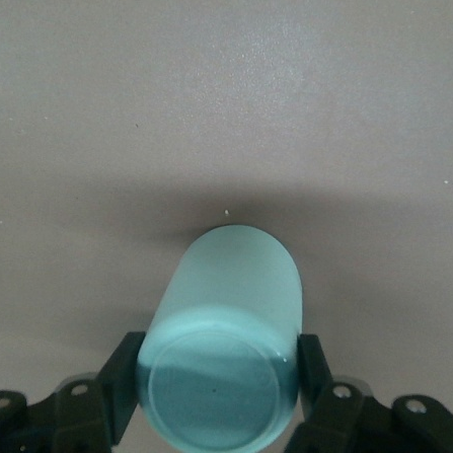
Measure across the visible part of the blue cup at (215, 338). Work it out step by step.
Physical size ≈ 5.1 cm
Endpoints: (147, 334), (296, 343)
Size in pixels = √((296 − 147)² + (343 − 334)²) = 149 px
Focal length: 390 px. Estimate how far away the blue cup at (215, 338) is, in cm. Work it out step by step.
Distance from the camera = focal length × physical size ÷ size in pixels = 390 × 5.1 ÷ 149 = 13.3 cm
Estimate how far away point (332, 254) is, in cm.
20.1
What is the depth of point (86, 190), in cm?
20.2
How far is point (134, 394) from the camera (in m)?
0.14
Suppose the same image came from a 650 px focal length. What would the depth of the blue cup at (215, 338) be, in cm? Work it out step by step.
Distance from the camera = focal length × physical size ÷ size in pixels = 650 × 5.1 ÷ 149 = 22.2 cm
